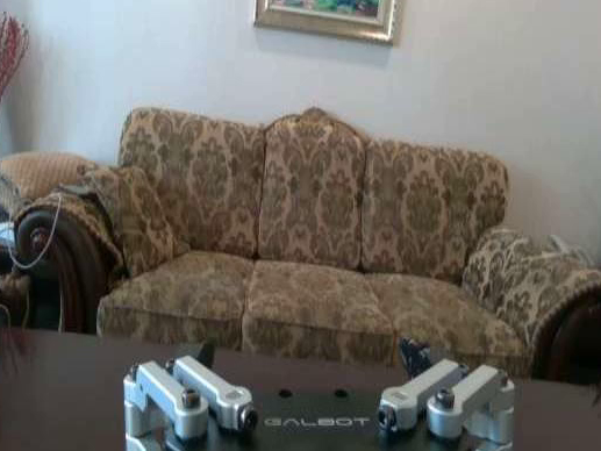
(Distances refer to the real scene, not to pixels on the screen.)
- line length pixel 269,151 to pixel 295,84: 0.42 meters
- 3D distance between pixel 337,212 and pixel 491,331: 0.82 meters
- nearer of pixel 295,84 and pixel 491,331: pixel 491,331
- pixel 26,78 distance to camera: 2.12 meters
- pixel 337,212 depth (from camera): 1.99 meters
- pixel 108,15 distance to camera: 2.11 meters
